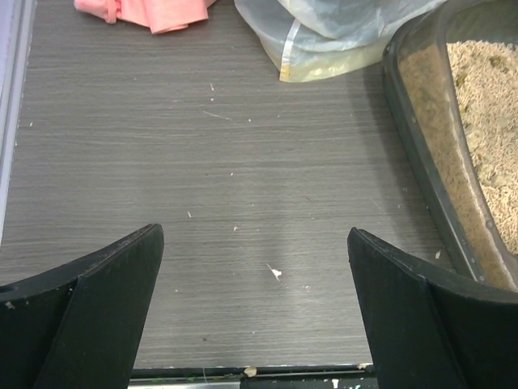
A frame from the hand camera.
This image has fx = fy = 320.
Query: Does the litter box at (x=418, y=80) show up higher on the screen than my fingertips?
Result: Yes.
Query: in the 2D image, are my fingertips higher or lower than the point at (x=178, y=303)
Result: The fingertips are higher in the 2D image.
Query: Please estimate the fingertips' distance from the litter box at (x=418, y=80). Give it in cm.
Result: 27 cm from the fingertips.
